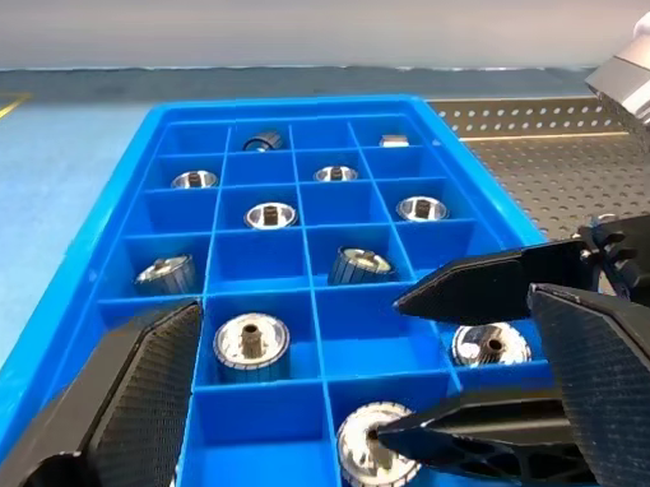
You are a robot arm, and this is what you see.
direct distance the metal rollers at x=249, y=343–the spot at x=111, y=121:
40.4 cm
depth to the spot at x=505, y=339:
22.2 cm
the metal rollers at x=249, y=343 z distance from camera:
22.1 cm
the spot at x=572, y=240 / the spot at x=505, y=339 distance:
7.2 cm
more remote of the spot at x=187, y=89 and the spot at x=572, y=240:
The spot at x=187, y=89
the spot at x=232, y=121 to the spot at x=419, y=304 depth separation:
19.0 cm
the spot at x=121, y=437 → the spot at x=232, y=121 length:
34.9 cm
